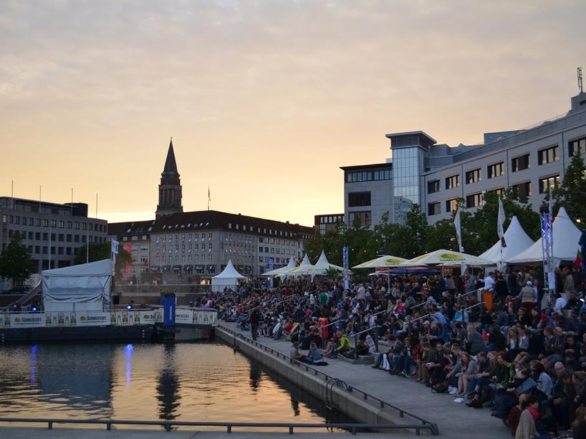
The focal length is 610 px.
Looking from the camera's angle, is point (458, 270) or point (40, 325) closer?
point (40, 325)

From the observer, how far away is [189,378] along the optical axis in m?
26.1

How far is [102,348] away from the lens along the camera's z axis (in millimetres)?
38245

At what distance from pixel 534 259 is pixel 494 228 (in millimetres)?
22932

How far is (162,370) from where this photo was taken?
2868cm

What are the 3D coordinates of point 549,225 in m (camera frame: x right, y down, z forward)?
(9.78, 0.23, 23.21)

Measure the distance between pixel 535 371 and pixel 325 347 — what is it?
15387 mm

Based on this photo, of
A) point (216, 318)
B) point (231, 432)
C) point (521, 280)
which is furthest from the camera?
point (216, 318)

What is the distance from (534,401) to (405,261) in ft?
65.4

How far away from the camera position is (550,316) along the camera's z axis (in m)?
19.1

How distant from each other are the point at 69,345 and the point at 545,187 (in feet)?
160

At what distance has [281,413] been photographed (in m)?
18.8

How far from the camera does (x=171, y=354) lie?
35260mm

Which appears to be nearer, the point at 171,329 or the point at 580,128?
the point at 171,329

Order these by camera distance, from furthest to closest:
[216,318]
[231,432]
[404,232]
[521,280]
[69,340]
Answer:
[404,232]
[216,318]
[69,340]
[521,280]
[231,432]

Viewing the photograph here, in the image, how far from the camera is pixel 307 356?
2477cm

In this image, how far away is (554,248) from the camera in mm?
26515

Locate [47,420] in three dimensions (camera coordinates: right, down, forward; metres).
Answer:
(-5.48, 4.48, 13.84)

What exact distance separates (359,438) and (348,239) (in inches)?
2390

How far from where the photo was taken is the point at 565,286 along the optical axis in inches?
873

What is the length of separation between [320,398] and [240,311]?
30.7m

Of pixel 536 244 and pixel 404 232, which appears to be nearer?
pixel 536 244

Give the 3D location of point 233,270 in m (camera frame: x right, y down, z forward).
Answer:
(-7.35, 6.36, 76.37)
